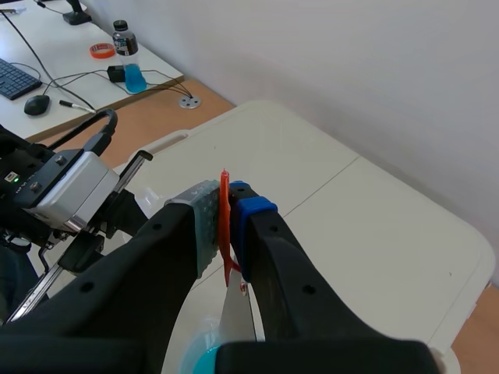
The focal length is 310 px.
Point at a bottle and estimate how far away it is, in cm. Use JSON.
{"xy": [123, 38], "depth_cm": 91.7}
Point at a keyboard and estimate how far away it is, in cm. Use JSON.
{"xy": [16, 82], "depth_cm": 103.4}
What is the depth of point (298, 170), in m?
0.564
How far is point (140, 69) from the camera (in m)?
1.143
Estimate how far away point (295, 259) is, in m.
0.076
